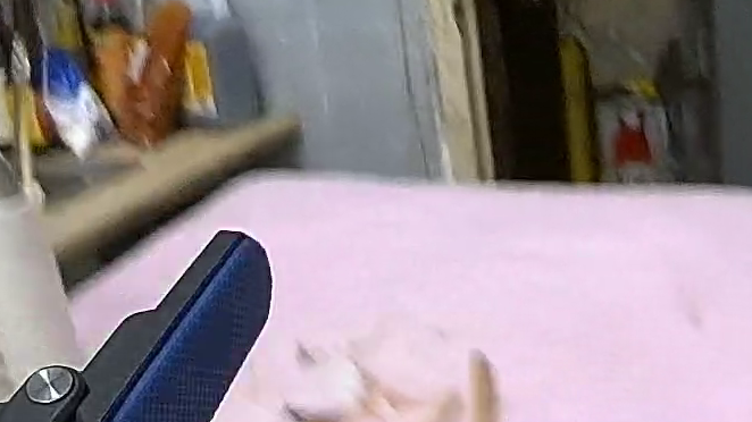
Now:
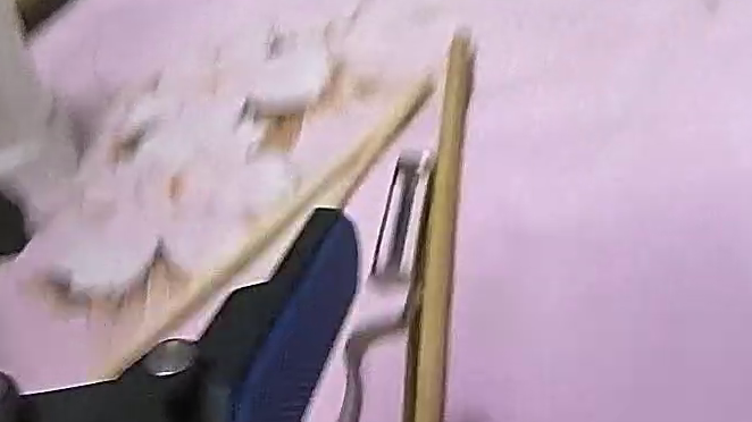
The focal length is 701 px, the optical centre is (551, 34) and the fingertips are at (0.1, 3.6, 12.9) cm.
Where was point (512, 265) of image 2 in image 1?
out of view
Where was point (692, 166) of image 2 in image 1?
out of view
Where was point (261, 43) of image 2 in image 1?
[292, 354]
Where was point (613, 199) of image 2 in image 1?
out of view
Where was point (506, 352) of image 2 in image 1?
out of view
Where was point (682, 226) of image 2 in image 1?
out of view
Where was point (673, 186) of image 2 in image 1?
out of view
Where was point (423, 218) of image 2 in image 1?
out of view
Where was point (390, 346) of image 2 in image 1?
out of view
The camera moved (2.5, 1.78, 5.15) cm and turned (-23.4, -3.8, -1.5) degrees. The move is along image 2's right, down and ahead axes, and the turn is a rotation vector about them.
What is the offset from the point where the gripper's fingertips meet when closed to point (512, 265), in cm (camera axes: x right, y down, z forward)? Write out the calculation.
In image 1: out of view, so can't triangulate
Depth ≈ 19.5 cm
Right of the camera ≈ -1.1 cm
Down from the camera ≈ 6.7 cm
From the fingertips = (right, down, depth) − fingertips = (-1.1, 6.7, 19.5) − (0.1, 3.6, 12.9) = (-1.2, 3.1, 6.6) cm
Between the fingers? no
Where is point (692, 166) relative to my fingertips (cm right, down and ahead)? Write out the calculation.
In image 1: out of view, so can't triangulate
Depth ≈ 22.0 cm
Right of the camera = (x − centre x) × depth / focal length = (692 − 551) × 22.0 / 701 = 4.4 cm
Down from the camera = (y − centre y) × depth / focal length = (166 − 34) × 22.0 / 701 = 4.1 cm
From the fingertips = (right, down, depth) − fingertips = (4.4, 4.1, 22.0) − (0.1, 3.6, 12.9) = (4.3, 0.5, 9.1) cm
Between the fingers? no
